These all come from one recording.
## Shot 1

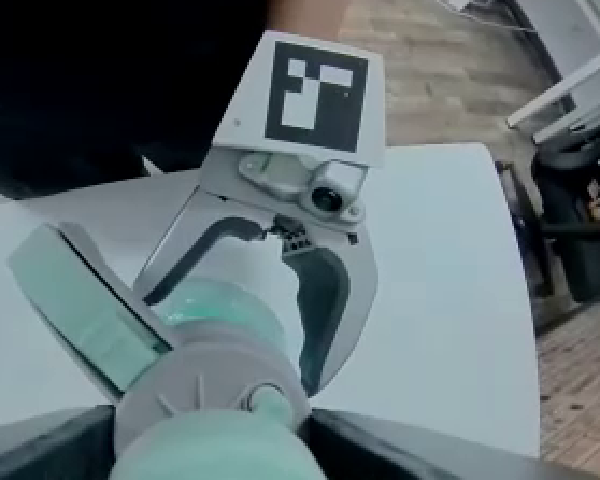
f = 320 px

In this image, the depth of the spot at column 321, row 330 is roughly 20.2 centimeters.
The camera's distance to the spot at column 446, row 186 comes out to 48.1 centimeters.
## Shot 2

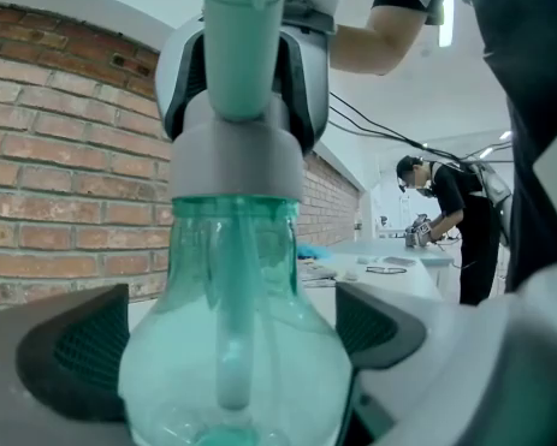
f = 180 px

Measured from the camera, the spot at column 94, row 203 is 25.6 centimeters away.
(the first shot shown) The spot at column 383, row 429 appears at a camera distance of 9.1 centimeters.
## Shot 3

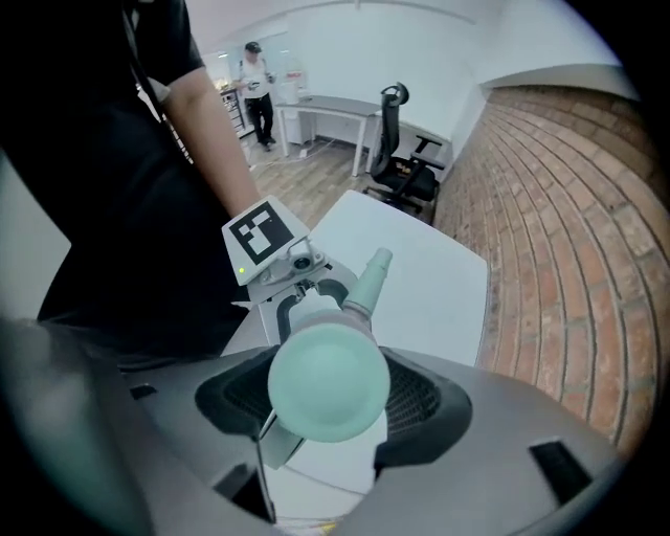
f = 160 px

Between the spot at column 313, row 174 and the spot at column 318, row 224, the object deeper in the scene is the spot at column 313, row 174.
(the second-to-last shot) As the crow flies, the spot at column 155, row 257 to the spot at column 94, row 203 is 19.5 centimeters.
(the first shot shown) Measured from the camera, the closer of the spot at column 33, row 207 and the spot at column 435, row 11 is the spot at column 33, row 207.
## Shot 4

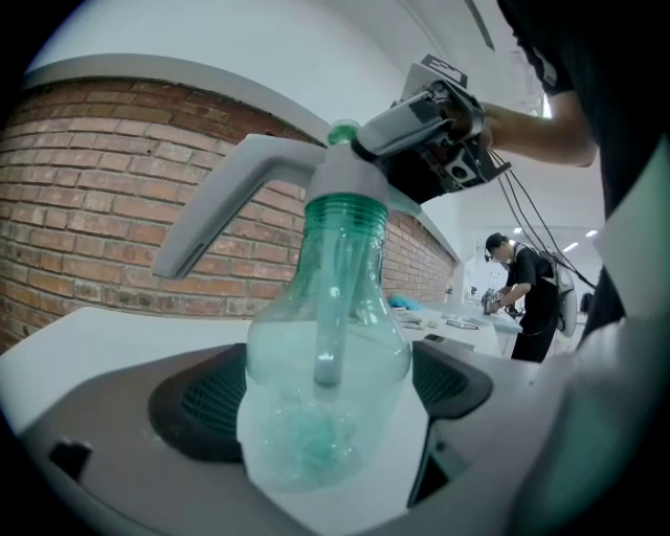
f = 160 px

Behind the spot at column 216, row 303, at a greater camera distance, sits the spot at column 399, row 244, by 63.0 centimeters.
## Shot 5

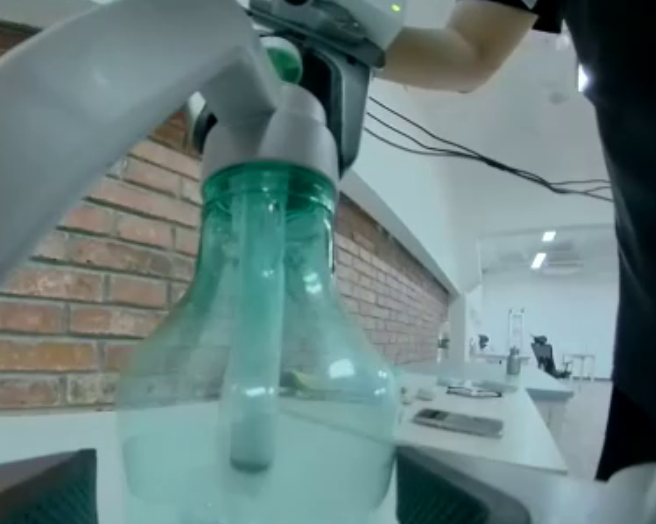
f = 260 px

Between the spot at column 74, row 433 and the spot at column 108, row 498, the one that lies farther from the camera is the spot at column 74, row 433.
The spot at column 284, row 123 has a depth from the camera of 10.7 centimeters.
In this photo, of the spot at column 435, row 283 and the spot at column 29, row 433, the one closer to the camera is the spot at column 29, row 433.
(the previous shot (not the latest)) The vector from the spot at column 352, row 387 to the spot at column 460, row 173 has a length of 20.6 centimeters.
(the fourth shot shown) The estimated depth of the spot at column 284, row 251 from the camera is 51.4 centimeters.
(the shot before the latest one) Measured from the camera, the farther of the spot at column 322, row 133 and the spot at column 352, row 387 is the spot at column 322, row 133.
